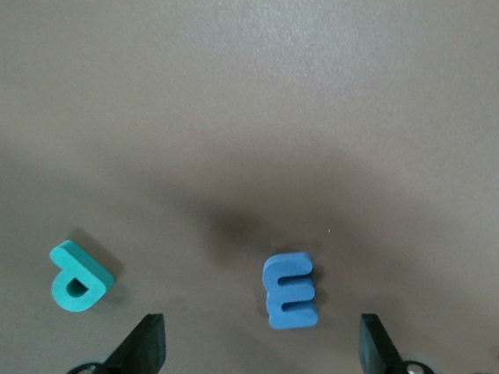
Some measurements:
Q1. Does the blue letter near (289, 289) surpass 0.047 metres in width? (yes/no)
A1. no

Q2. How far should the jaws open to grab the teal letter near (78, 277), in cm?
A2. The span of the teal letter near (78, 277) from edge to edge is 3.0 centimetres.

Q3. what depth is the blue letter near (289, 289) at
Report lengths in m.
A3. The estimated depth of the blue letter near (289, 289) from the camera is 0.166 metres.

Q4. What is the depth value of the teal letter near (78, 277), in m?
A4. Along the camera's viewing axis, the teal letter near (78, 277) is 0.162 metres out.

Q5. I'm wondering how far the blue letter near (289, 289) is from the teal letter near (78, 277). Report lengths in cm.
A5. The blue letter near (289, 289) lies at a distance from the teal letter near (78, 277) of about 10.1 centimetres.

